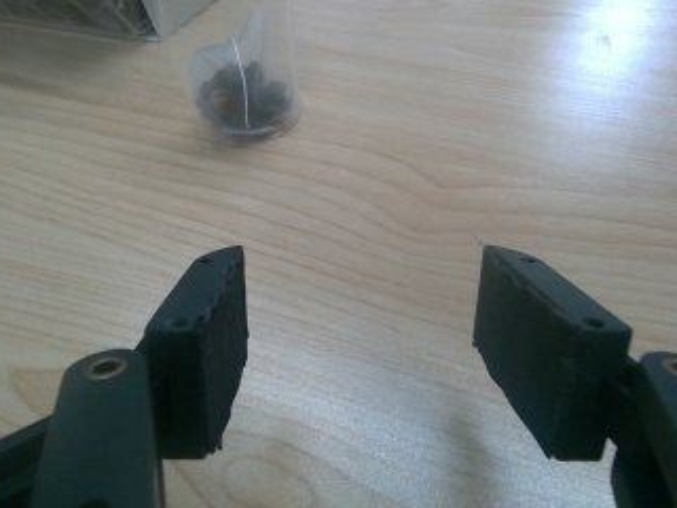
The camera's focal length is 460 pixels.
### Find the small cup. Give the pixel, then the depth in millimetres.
(242, 81), 181 mm

